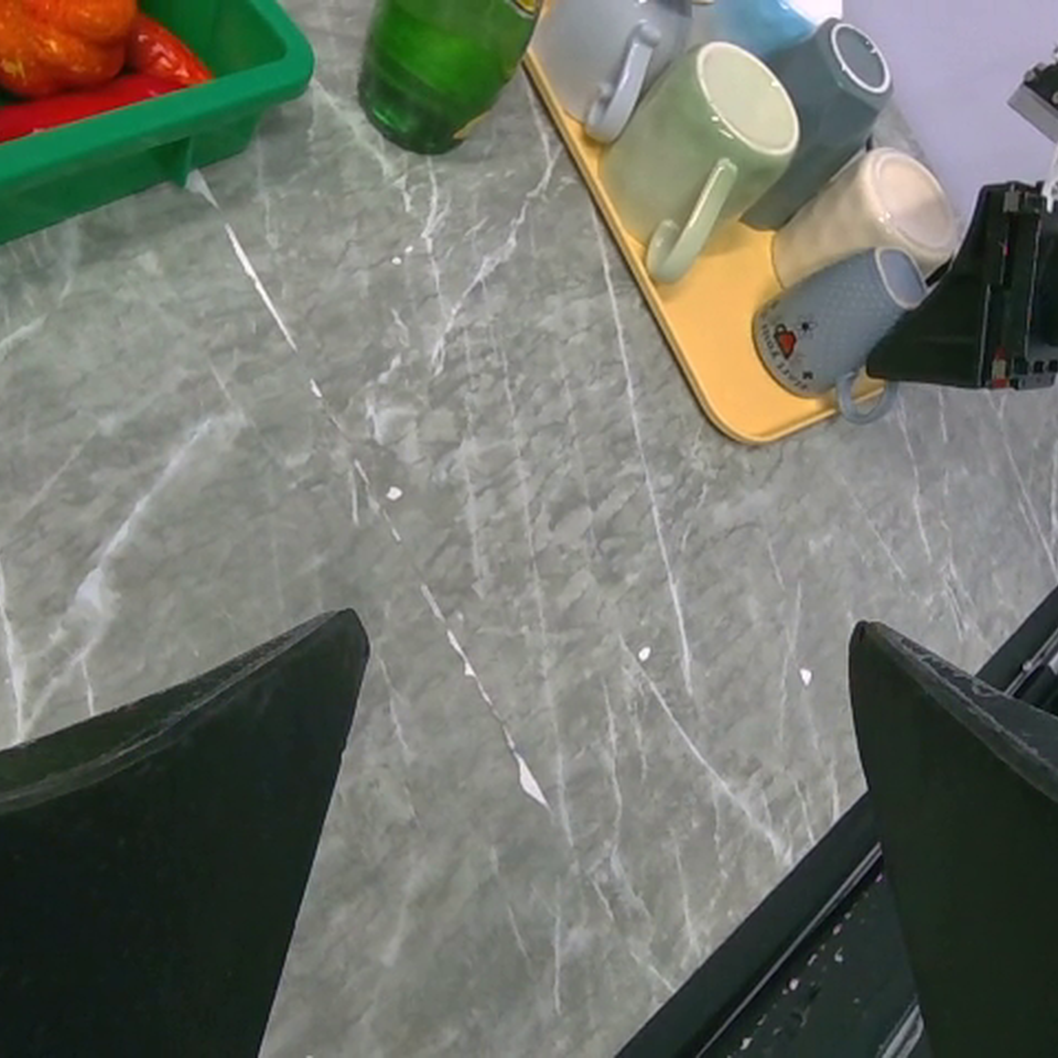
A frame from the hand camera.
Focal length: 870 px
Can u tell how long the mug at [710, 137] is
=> 0.114 m
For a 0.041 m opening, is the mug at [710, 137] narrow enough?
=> No
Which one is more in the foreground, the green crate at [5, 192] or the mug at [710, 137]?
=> The green crate
